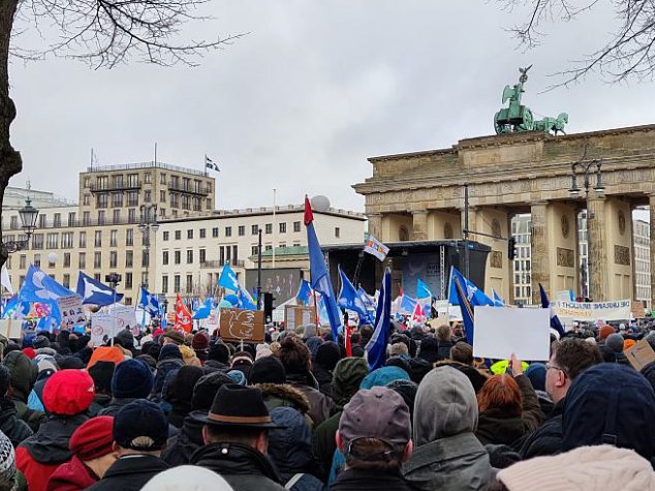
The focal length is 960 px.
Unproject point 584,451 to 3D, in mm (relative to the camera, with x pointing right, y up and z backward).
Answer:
(567, -453, -2127)

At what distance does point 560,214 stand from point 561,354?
70002 mm

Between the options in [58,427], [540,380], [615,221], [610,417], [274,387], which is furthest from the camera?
[615,221]

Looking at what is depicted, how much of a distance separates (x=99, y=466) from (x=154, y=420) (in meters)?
0.41

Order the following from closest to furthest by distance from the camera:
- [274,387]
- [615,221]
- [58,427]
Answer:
[58,427], [274,387], [615,221]

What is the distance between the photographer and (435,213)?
251 ft

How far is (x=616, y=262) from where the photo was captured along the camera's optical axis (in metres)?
70.6

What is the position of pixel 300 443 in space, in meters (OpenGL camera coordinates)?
(-0.15, -1.10, -5.37)

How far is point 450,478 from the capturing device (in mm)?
3735

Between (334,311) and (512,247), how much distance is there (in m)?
37.2

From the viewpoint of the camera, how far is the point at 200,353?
12203 mm

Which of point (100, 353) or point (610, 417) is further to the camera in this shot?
point (100, 353)

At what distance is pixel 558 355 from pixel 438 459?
2.33m

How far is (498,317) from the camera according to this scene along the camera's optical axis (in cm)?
891

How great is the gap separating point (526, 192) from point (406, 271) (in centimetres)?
1409

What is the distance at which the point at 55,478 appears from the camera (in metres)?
4.39

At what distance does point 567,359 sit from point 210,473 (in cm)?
386

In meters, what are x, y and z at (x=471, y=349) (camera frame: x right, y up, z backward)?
(1.40, -1.01, -9.37)

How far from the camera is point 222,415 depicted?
3.96m

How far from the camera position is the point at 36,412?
286 inches

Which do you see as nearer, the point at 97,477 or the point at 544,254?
the point at 97,477

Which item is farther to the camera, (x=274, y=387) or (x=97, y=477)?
(x=274, y=387)

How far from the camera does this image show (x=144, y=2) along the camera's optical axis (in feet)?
32.7
